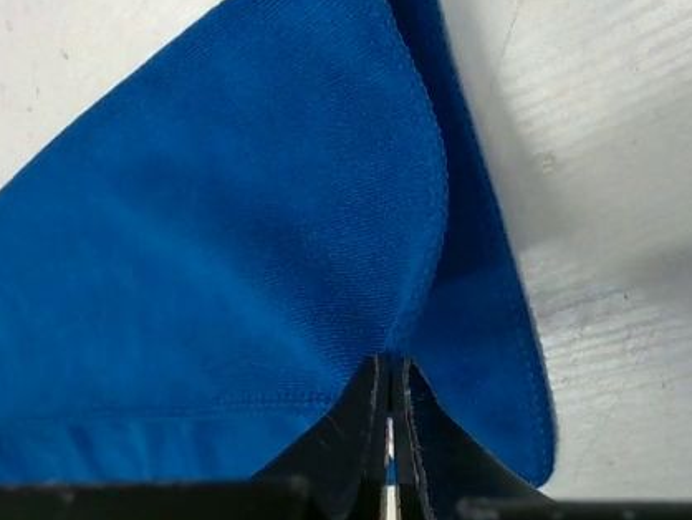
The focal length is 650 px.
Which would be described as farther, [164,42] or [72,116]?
[72,116]

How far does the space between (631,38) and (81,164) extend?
0.706 ft

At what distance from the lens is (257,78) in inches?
7.91

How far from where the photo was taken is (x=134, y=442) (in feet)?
1.057

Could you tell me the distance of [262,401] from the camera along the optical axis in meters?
0.244

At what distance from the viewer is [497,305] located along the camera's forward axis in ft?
0.588

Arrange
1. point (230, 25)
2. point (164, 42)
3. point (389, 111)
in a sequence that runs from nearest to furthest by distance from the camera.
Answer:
point (389, 111) → point (230, 25) → point (164, 42)

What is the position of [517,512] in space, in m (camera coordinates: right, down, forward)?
(0.009, 0.013, 0.032)

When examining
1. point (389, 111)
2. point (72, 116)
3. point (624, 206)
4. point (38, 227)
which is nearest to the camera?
point (624, 206)

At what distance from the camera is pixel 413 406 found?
109 millimetres

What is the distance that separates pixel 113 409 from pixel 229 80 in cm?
19.3

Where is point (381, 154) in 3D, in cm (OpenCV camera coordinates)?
(1.0, -2.9, 18.2)

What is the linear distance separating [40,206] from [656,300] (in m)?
0.264

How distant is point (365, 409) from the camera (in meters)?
0.107

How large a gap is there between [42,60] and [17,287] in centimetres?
12.2

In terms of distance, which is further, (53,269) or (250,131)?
(53,269)

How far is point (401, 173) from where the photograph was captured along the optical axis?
17.9 cm

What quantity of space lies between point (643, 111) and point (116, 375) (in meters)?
0.260

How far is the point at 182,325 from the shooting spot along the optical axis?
26.6 centimetres

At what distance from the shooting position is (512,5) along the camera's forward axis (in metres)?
0.156

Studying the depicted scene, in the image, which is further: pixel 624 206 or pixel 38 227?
pixel 38 227

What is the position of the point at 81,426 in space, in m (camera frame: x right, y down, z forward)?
(-0.141, 0.089, 0.354)

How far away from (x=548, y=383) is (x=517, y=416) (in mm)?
15
